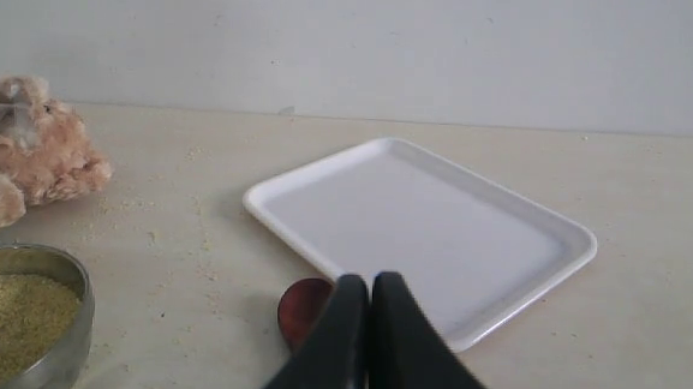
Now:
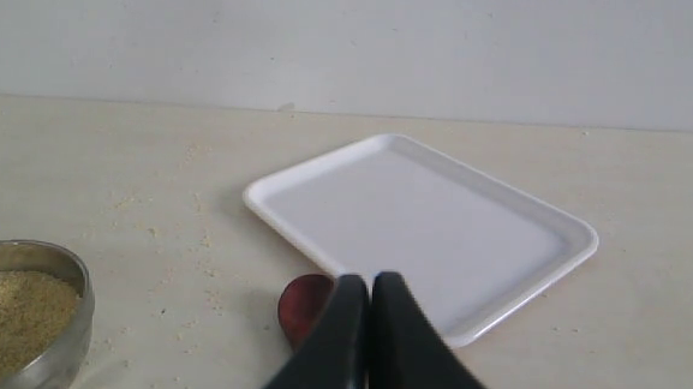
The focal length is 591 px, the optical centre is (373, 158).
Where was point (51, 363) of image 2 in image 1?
[51, 366]
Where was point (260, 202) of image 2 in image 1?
[259, 206]
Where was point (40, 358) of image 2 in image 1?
[40, 361]
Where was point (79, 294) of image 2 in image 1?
[79, 298]
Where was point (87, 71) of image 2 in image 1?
[87, 74]
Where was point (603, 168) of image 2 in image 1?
[602, 173]
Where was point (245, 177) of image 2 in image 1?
[246, 180]
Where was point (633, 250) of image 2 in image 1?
[632, 255]
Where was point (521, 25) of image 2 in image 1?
[521, 30]
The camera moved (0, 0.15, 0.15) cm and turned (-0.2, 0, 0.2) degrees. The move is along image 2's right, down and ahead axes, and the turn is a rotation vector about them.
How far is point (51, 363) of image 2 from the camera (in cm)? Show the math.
Match in image 1: (51, 366)
Lens distortion: small
Without the rotation = (51, 366) rotated by (0.2, 0, -0.2) degrees = (52, 365)
Parallax in y = 365 − 363 = 2 px, too small to triangulate
Depth by eye ≈ 31.0 cm
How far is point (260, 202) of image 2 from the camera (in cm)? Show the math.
Match in image 1: (259, 206)
Lens distortion: small
Without the rotation = (259, 206) rotated by (0.2, 0, -0.2) degrees = (259, 204)
Parallax in y = 204 − 202 = 2 px, too small to triangulate
Depth by eye ≈ 52.8 cm
